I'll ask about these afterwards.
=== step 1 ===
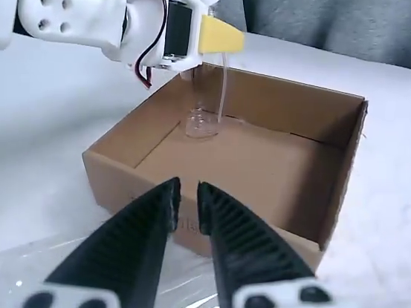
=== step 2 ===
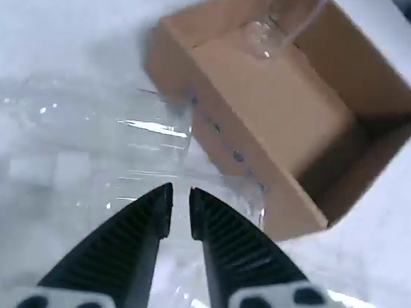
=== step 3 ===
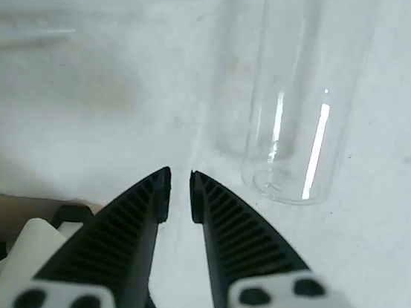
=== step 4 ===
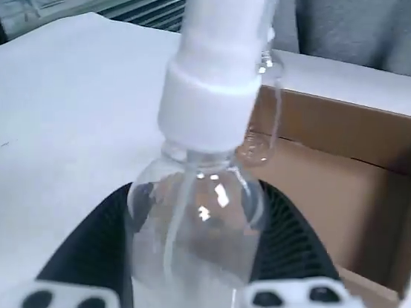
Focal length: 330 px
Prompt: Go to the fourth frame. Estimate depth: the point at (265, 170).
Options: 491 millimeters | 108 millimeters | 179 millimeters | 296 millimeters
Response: 296 millimeters

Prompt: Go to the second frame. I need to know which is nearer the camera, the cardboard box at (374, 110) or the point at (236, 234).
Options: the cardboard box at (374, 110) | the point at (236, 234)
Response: the point at (236, 234)

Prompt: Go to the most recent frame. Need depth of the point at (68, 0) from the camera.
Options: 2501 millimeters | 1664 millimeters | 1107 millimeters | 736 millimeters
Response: 736 millimeters

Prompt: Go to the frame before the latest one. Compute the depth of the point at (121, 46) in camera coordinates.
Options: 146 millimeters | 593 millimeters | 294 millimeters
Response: 146 millimeters

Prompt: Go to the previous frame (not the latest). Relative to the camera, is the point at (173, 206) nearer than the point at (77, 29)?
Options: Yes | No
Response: No

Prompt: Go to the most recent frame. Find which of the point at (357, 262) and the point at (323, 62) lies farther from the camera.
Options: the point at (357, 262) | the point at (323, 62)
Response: the point at (323, 62)

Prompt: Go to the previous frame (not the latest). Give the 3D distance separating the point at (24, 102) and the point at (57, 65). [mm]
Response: 23 millimeters

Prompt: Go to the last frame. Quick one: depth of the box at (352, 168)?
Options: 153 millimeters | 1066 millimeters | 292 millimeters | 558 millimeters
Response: 292 millimeters

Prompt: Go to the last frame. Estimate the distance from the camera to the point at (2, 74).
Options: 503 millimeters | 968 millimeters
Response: 503 millimeters

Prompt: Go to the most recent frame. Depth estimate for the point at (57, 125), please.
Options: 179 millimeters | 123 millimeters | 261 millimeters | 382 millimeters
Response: 382 millimeters

